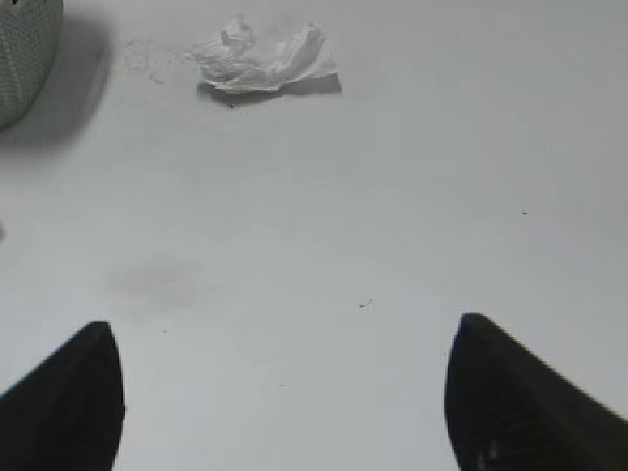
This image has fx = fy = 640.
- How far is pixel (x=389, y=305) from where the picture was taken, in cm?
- 35.8 centimeters
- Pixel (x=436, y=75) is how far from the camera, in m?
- 0.459 meters
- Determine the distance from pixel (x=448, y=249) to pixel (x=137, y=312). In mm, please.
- 181 millimeters
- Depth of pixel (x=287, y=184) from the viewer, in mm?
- 400 millimeters
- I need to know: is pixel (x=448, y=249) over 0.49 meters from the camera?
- no
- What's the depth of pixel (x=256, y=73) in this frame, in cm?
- 42.6 centimeters
